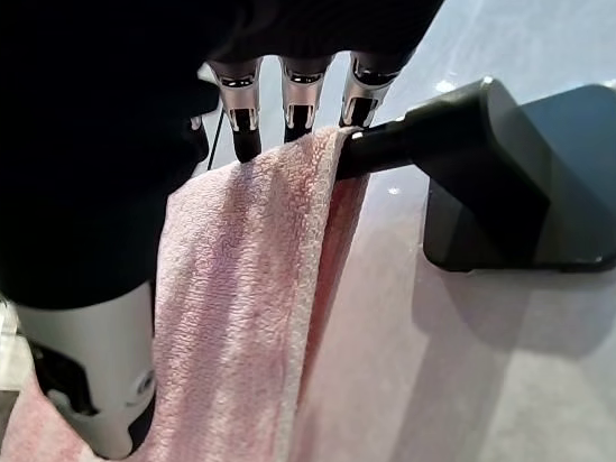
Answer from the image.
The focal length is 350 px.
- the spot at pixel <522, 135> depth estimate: 11.5 centimeters
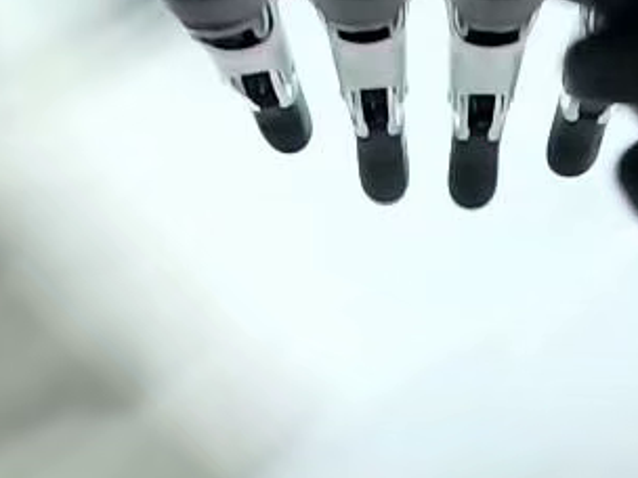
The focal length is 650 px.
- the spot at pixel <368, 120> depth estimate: 15.6 centimeters
